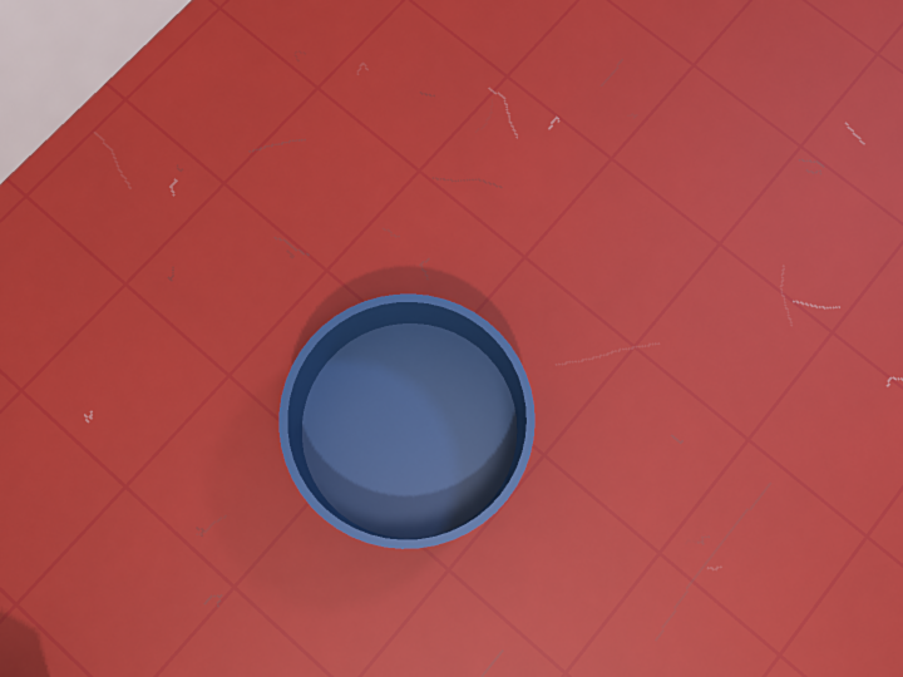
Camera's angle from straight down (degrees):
12
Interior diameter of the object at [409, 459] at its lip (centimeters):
7
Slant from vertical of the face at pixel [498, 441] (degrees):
90
